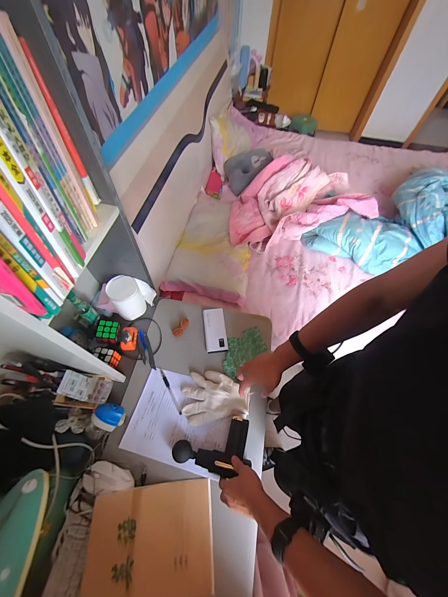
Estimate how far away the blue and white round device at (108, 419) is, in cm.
60.6
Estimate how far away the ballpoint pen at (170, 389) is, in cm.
66.7
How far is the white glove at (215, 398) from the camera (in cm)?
62.9
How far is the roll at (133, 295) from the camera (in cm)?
74.4
